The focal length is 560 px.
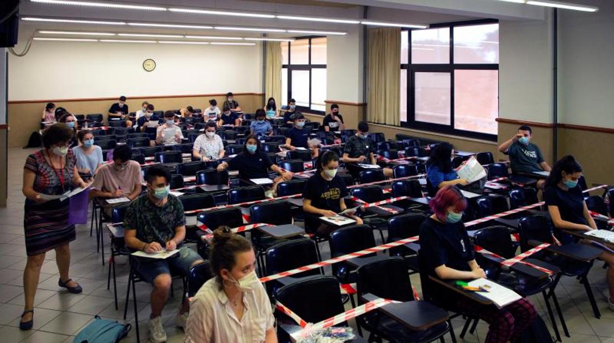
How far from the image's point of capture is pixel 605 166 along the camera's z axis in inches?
370

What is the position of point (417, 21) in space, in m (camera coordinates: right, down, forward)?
(2.60, -3.52, 13.12)

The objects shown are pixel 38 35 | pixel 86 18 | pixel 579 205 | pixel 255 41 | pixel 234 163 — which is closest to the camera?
pixel 579 205

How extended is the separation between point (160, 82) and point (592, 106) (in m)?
14.2

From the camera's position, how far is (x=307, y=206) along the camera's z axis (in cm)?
587

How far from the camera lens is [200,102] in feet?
66.8

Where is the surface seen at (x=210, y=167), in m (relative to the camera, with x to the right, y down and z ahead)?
(-1.56, -0.07, 9.03)

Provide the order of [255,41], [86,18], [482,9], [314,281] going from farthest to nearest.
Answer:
[255,41]
[86,18]
[482,9]
[314,281]

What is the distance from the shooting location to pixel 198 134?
12.1m

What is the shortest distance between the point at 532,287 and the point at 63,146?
13.3 ft

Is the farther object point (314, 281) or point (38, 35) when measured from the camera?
point (38, 35)

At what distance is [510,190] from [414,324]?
484cm

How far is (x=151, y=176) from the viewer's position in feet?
15.0

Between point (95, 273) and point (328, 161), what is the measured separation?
2.78m

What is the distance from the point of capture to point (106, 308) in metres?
5.12

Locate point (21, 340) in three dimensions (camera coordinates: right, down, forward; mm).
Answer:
(-2293, 1363, 4508)

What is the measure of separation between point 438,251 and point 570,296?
2.24 meters

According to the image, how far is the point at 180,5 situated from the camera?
10078 mm

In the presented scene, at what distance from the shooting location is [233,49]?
20.8 m

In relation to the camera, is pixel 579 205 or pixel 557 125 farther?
pixel 557 125

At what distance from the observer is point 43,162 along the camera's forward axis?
15.7 ft

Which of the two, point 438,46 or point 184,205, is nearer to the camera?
point 184,205

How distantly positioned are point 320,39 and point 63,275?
13382mm
